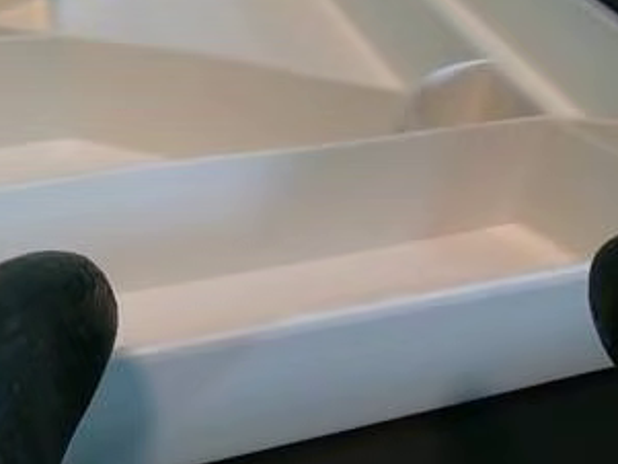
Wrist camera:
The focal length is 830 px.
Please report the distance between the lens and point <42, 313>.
8.0cm
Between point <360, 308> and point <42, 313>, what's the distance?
6.9cm
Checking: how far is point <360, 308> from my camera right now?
13.9cm
